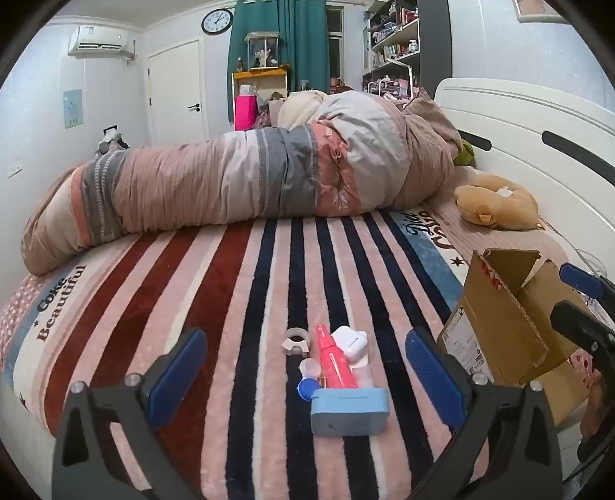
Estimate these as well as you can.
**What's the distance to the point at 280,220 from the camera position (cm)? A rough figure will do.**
Around 66 cm

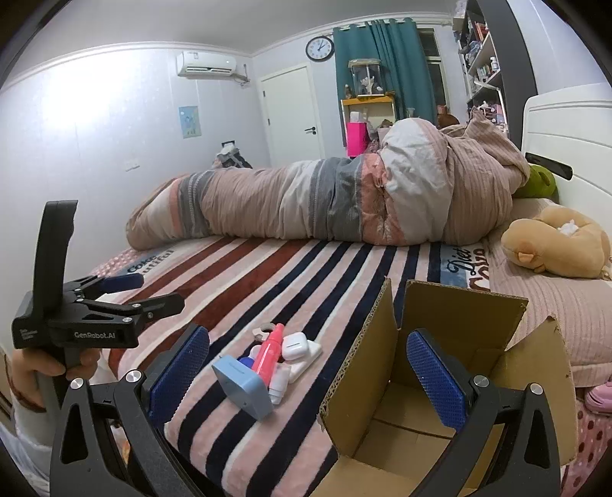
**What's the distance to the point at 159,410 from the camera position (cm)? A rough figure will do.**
Around 6 cm

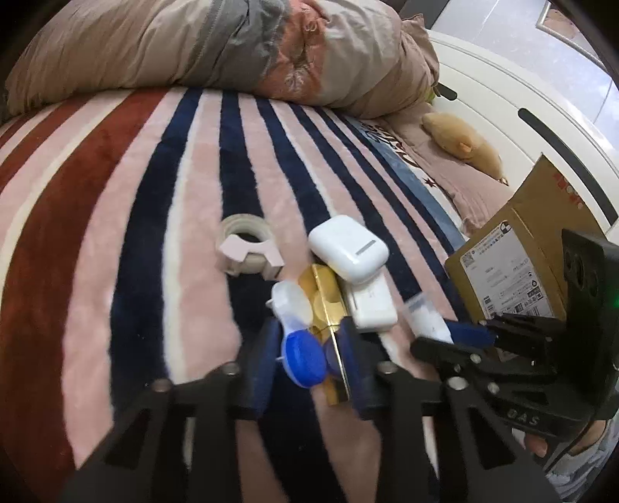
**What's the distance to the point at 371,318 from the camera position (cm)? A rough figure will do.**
Around 15 cm

